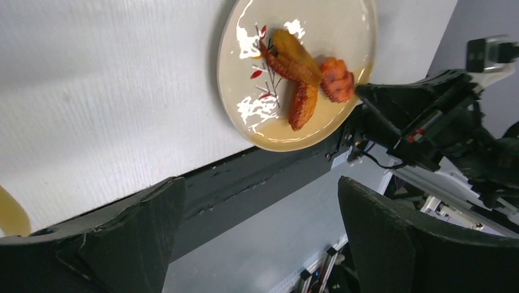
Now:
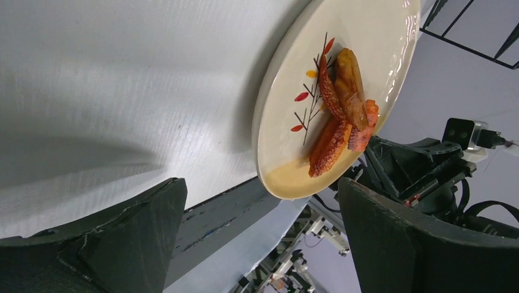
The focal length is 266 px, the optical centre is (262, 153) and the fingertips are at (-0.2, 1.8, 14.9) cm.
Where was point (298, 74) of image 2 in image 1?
[242, 59]
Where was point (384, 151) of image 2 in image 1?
[378, 95]
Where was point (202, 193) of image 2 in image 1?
[216, 153]
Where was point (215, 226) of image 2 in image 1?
[249, 183]
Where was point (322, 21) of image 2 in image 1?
[249, 17]
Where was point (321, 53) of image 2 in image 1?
[258, 39]
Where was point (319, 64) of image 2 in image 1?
[260, 47]
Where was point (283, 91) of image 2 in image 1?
[235, 75]
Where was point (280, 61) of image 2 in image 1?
[219, 56]
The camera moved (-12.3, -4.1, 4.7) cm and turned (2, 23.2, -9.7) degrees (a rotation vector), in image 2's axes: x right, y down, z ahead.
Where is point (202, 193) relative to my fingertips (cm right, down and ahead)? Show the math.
Match in image 1: (216, 153)
Lens distortion: small
Corrected for the turn = (216, 153) rotated by (-2, -23.2, 9.7) degrees = (90, 144)
Disparity in x = 90 − 202 = -112 px
Pixels from centre = 90 − 262 = -172 px
Depth = (focal length × move right − pixels from centre × move ahead) ÷ disparity = (266 × (-12.3) − (-172) × 4.7) ÷ (-112) = (-3271.8 − (-808.4)) ÷ (-112) = -2463.4 ÷ (-112) = 22.0 cm
Right of the camera = (x − centre x) × depth ÷ focal length = (202 − 262) × 22.0 ÷ 266 = -5.0 cm
Down from the camera = (y − centre y) × depth ÷ focal length = (193 − 153) × 22.0 ÷ 266 = 3.3 cm
Offset = (right, down, depth) − fingertips = (-5.0, 3.3, 22.0) − (-0.2, 1.8, 14.9) = (-4.8, 1.5, 7.1) cm
Between the fingers? no
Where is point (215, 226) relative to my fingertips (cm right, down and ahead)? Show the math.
Match in image 1: (249, 183)
Lens distortion: small
Corrected for the turn = (249, 183) rotated by (-2, -23.2, 9.7) degrees = (126, 184)
Disparity in x = 126 − 215 = -89 px
Pixels from centre = 126 − 262 = -136 px
Depth = (focal length × move right − pixels from centre × move ahead) ÷ disparity = (266 × (-12.3) − (-136) × 4.7) ÷ (-89) = (-3271.8 − (-639.2)) ÷ (-89) = -2632.6 ÷ (-89) = 29.6 cm
Right of the camera = (x − centre x) × depth ÷ focal length = (215 − 262) × 29.6 ÷ 266 = -5.2 cm
Down from the camera = (y − centre y) × depth ÷ focal length = (226 − 153) × 29.6 ÷ 266 = 8.1 cm
Offset = (right, down, depth) − fingertips = (-5.2, 8.1, 29.6) − (-0.2, 1.8, 14.9) = (-5.0, 6.3, 14.7) cm
Between the fingers? no
